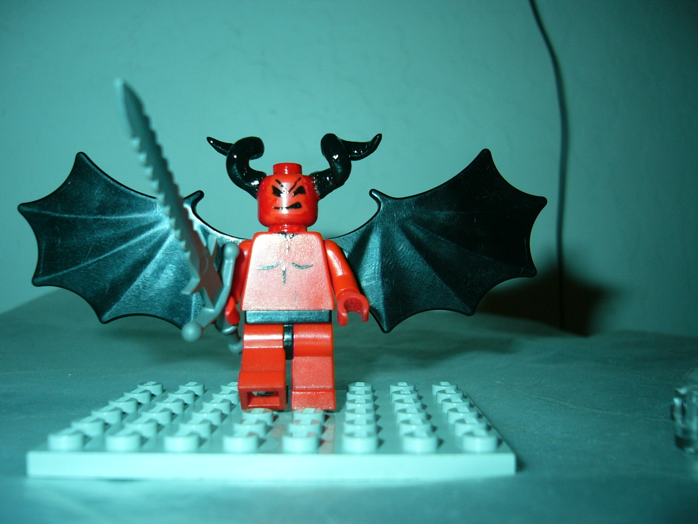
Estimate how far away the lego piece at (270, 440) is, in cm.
11.4
